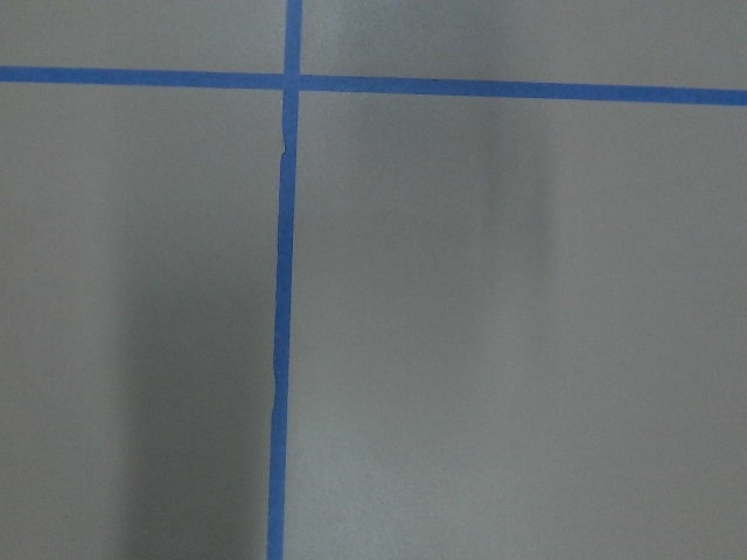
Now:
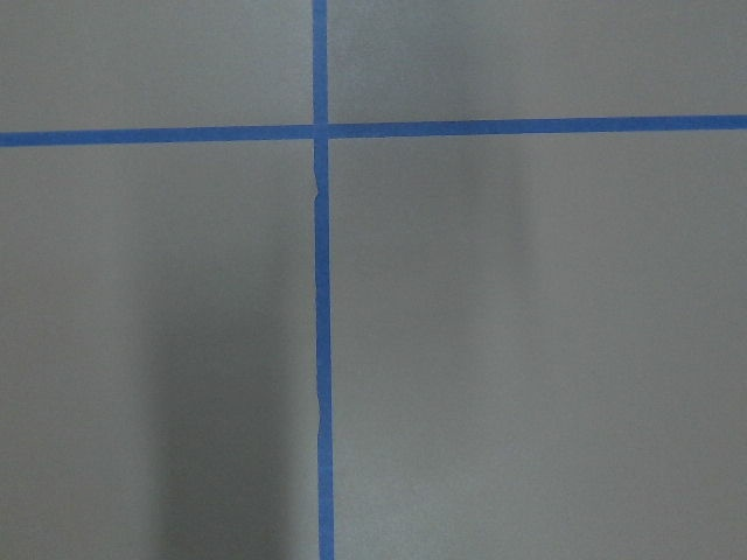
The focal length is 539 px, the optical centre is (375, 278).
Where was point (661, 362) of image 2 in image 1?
[645, 354]
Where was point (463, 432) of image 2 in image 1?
[428, 418]
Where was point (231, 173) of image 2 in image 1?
[190, 123]
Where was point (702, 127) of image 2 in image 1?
[709, 102]
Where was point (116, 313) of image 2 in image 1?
[58, 270]
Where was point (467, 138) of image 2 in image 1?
[452, 98]
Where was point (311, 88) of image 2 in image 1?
[283, 33]
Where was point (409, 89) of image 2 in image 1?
[391, 40]
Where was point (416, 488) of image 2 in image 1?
[374, 474]
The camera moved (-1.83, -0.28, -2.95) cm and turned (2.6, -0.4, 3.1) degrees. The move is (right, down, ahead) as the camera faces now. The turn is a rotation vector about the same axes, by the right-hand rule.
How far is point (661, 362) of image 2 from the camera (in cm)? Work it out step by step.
Match in image 1: (645, 354)
Lens distortion: small
Without the rotation = (645, 354) rotated by (-2.6, 0.4, -3.1) degrees = (656, 364)
Parallax in x = 656 - 661 = -5 px, too small to triangulate
Depth by eye ≈ 36.1 cm
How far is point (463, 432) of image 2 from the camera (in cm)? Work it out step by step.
Match in image 1: (428, 418)
Lens distortion: small
Without the rotation = (428, 418) rotated by (-2.6, 0.4, -3.1) degrees = (441, 441)
Parallax in x = 441 - 463 = -22 px
Pixels from centre = 441 - 375 = 66 px
Depth = (focal length × move right - pixels from centre × move ahead) / parallax = (539 × (-1.83) - 66 × (-2.95)) / (-22) = (-986.37 - (-194.7)) / (-22) = -791.67 / (-22) = 36.0 cm
